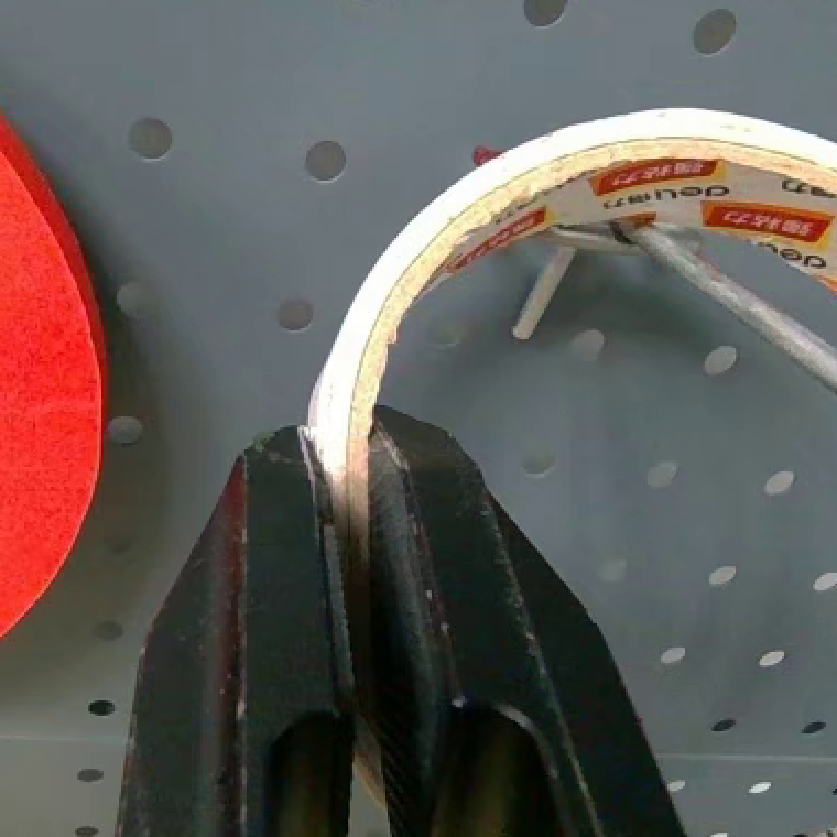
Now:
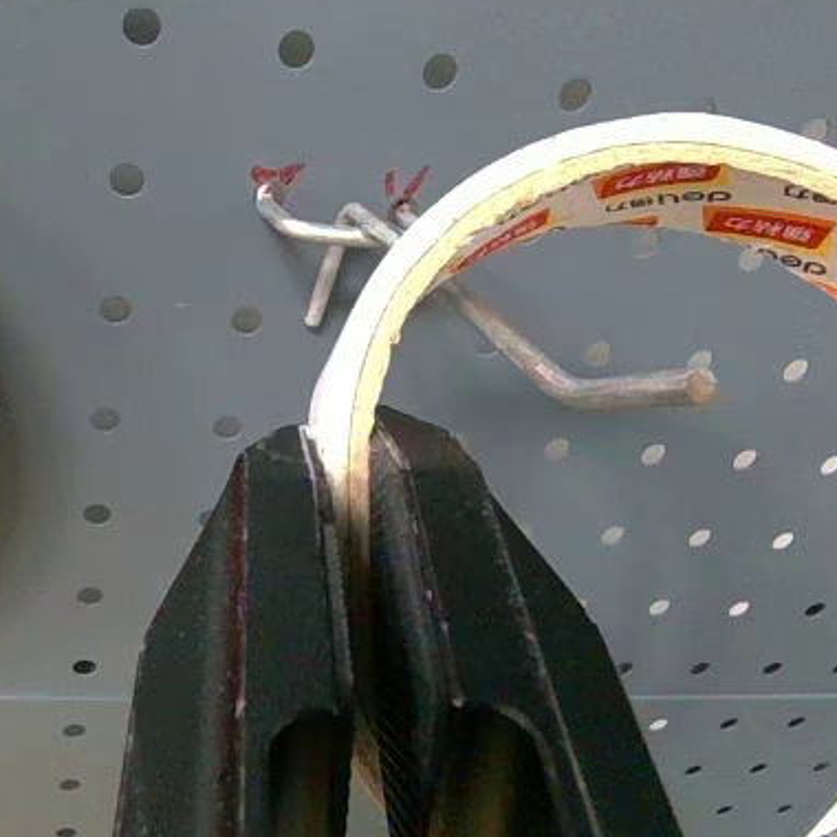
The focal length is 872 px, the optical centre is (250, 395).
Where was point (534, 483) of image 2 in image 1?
[748, 519]
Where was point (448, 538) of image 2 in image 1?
on the gripper
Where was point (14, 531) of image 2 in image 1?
[156, 563]
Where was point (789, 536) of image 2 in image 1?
out of view
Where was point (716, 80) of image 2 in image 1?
out of view
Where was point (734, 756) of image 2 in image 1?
out of view
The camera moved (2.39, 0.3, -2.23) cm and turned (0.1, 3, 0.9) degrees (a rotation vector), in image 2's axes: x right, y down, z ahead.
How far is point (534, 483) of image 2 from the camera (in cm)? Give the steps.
Match in image 1: (748, 519)
Lens distortion: small
Without the rotation = (748, 519) rotated by (-0.1, -3, -0.9) degrees = (691, 510)
Shift in x = 691 - 534 = 157 px
Pixels from centre = 691 - 250 = 441 px
Depth = (focal length * move right - pixels from centre * move ahead) / shift = (872 * 2.39 - 441 * (-2.23)) / 157 = (2084.08 - (-983.43)) / 157 = 3067.51 / 157 = 19.5 cm
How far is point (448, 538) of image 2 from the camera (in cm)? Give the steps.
Match in image 1: it moves with the camera, so can't triangulate
Depth ≈ 7.1 cm
